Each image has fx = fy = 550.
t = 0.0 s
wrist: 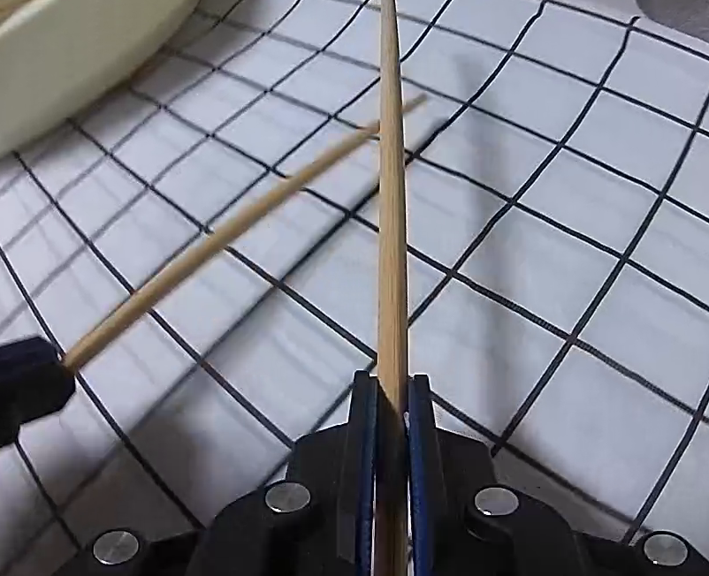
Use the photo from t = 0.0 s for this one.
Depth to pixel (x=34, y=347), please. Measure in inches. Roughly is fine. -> 6 inches
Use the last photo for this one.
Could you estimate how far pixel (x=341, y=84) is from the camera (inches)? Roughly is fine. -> 10 inches
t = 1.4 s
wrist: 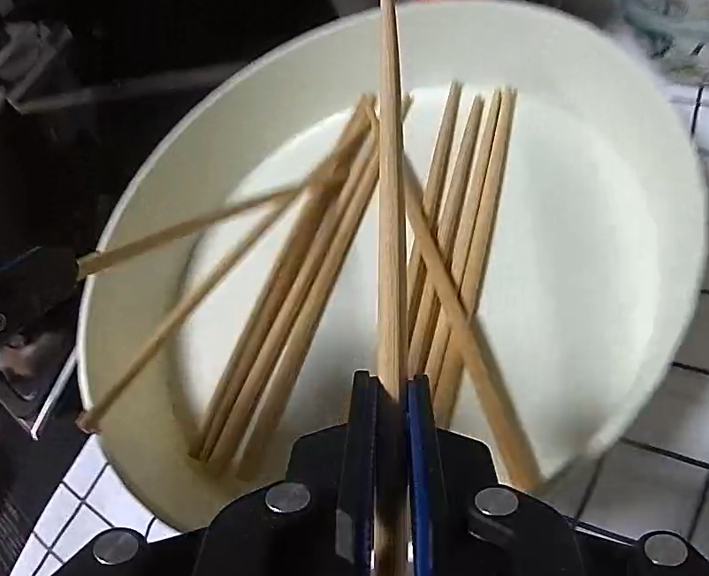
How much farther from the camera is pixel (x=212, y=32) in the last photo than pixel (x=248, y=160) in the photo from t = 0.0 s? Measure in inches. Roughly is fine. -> 8 inches
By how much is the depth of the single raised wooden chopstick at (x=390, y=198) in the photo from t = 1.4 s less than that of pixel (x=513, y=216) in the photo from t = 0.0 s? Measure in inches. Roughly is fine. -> 2 inches
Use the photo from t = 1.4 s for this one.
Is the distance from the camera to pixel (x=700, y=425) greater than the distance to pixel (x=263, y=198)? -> nope
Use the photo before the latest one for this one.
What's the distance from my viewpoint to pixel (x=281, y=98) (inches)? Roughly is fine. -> 10 inches
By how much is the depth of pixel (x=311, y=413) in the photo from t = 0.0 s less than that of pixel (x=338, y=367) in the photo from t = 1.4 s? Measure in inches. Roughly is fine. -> 3 inches
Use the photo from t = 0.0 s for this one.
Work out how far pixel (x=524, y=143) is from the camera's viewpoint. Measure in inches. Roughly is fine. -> 8 inches
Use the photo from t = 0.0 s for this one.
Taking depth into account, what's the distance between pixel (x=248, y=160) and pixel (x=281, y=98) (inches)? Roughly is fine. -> 2 inches
